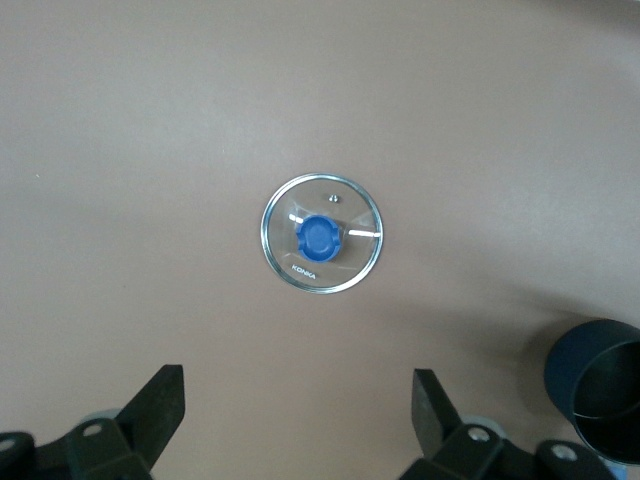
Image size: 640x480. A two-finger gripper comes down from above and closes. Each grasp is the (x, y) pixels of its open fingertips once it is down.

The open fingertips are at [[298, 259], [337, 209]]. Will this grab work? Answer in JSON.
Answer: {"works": true}

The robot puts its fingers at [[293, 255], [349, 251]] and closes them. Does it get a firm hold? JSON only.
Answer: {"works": true}

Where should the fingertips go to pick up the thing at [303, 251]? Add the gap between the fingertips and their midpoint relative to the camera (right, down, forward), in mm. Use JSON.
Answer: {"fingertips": [[294, 221], [345, 252]], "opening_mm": 81, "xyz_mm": [-4, -10, 530]}

